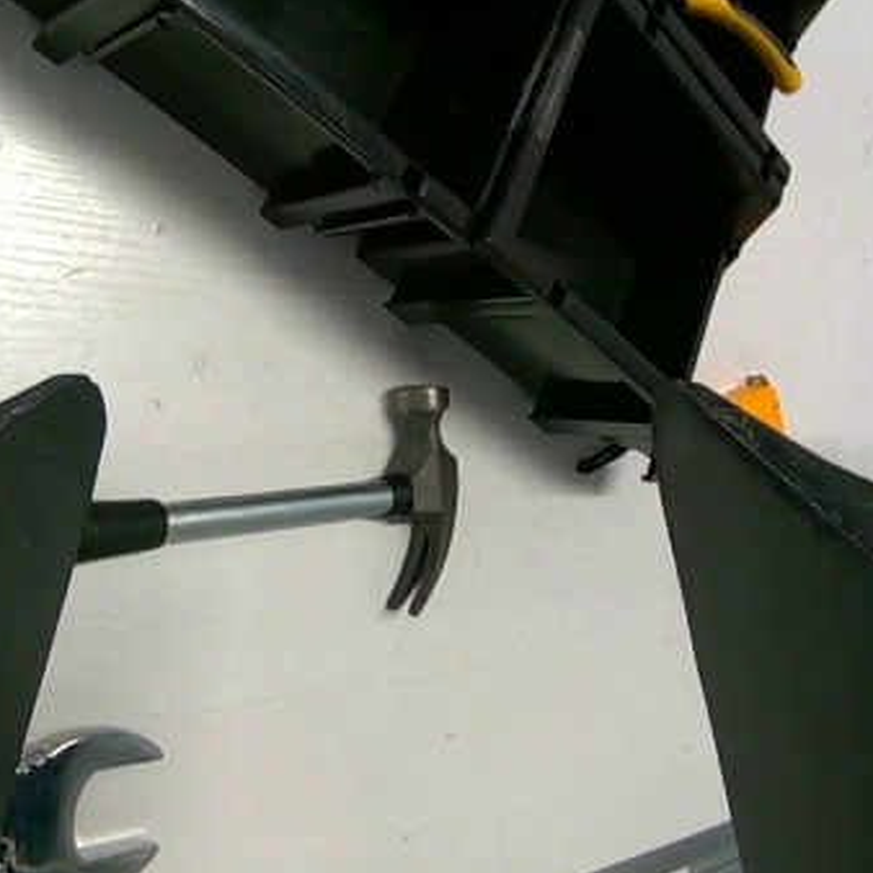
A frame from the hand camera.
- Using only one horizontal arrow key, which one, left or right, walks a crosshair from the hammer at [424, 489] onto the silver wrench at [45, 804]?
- Left.
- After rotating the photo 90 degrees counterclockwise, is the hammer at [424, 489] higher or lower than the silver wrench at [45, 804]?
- Higher.
